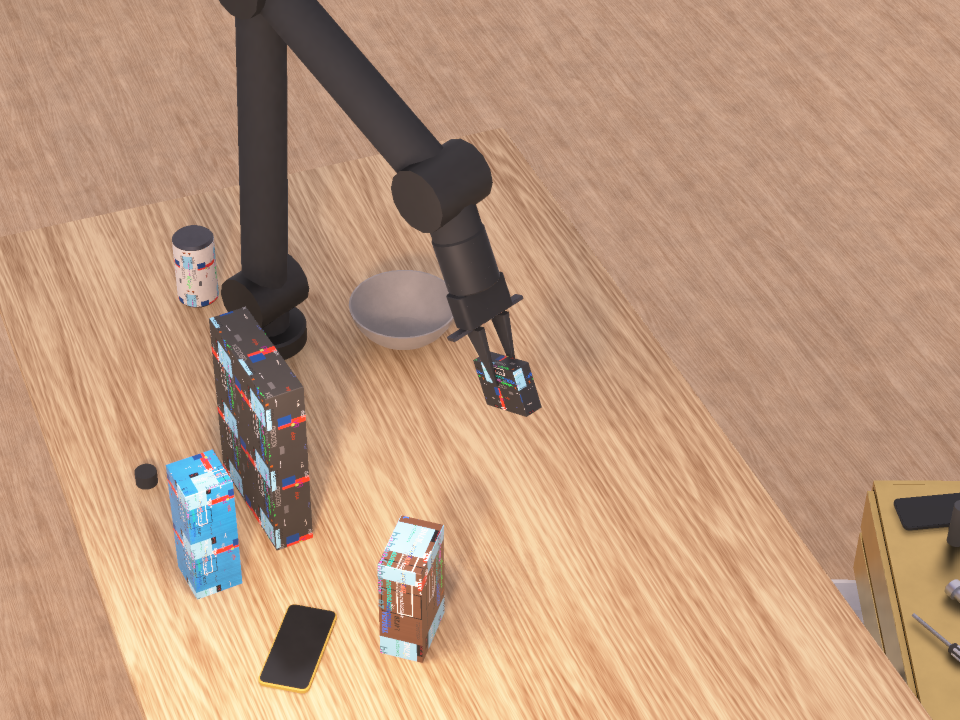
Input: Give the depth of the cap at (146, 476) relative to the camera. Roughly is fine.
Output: around 3.0 m
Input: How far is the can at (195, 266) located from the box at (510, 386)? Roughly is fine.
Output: around 0.7 m
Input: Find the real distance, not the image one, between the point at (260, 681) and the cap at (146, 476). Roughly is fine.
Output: around 0.4 m
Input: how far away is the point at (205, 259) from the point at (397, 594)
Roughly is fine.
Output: around 0.8 m
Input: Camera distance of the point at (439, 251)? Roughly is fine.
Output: around 2.7 m
